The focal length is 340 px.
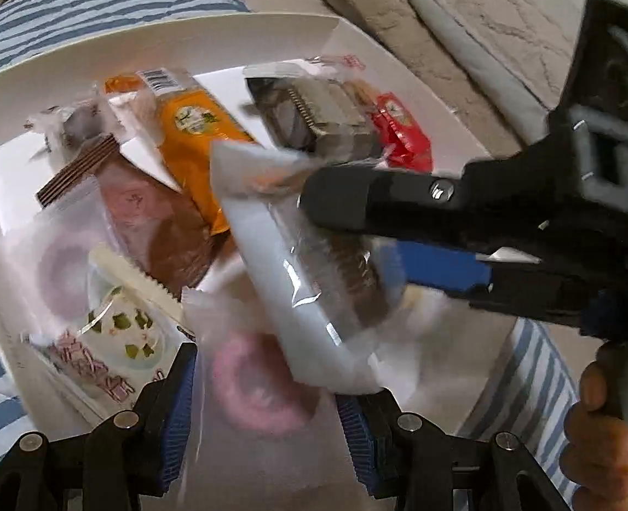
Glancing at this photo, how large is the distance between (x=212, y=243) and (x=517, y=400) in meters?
0.227

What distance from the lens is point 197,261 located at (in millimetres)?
158

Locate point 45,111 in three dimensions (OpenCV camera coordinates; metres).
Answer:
(-0.147, -0.085, 0.146)

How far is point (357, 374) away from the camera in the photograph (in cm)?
9.3

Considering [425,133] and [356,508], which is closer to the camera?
[356,508]

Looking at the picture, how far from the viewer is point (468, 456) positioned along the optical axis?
0.069 meters

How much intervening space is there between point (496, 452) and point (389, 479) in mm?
27

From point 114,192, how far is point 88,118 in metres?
0.053

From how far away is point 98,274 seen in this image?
5.26 inches

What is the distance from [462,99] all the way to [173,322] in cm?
40.3

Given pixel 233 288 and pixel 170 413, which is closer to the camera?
pixel 170 413

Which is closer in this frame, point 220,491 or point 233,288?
point 220,491

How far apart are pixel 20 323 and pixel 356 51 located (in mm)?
320

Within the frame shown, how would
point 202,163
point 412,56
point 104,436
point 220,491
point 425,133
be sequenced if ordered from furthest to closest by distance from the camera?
point 412,56, point 425,133, point 202,163, point 220,491, point 104,436

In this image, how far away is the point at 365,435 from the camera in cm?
8.0

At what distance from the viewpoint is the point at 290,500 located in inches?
5.34

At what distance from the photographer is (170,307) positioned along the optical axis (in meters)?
0.141

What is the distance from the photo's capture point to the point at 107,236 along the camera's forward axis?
14.3 centimetres

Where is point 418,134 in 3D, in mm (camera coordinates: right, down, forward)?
(87, -98, 271)

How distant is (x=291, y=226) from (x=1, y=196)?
15.7 cm

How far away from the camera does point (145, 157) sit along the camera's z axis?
6.62 inches

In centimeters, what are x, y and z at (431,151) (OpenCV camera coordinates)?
(10.5, -9.1, 29.3)

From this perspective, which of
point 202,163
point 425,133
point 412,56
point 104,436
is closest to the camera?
point 104,436
